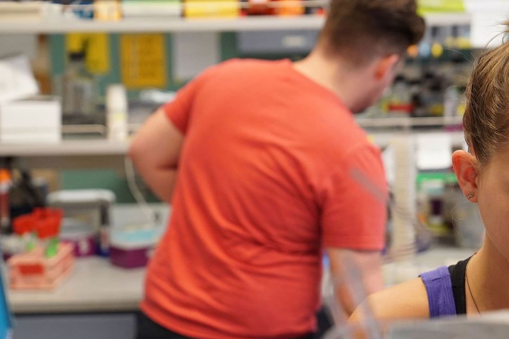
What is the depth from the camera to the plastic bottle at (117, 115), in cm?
244.9
